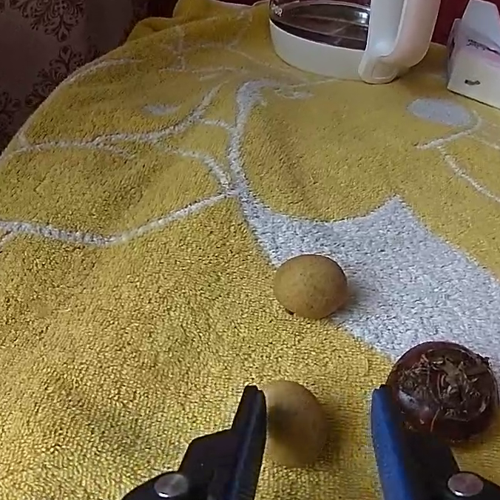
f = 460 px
Operator: The yellow towel located at 90,323 would end up on which side, left or right, if the picture were turned through 360°?
Robot: Left
Operator: On a mirror-reversed display of this view, which side of the small tan fruit located at 308,283 would the dark brown round fruit located at 443,387 show up on, left or right?
Robot: Left
Operator: Suppose the dark brown round fruit located at 443,387 gets nudged to the right in the picture; would it end up more centred?
Robot: No
Operator: With pixel x increasing to the right, is the image centre's x minus the tissue box located at 492,69's x-coordinate positive or negative?
Robot: Negative
